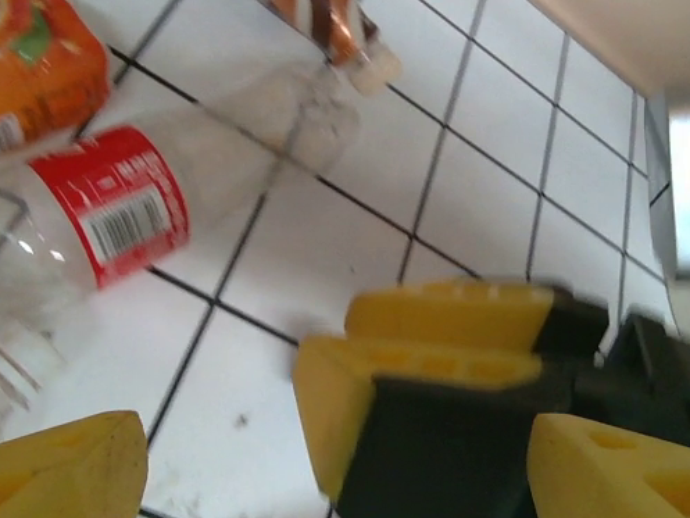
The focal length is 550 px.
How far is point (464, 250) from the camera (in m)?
0.378
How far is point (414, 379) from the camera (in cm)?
11.6
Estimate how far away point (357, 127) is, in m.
0.366
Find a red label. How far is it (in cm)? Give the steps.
Position in the image: (114, 186)
Opposite edges: (84, 139), (152, 260)
Span in pixels = sqrt((152 - 84)^2 + (260 - 139)^2) = 139 px
Actual span ≈ 5.7 cm
Distance from the camera = focal length * actual span / span in pixels = 550 * 5.7 / 139 = 22.6 cm
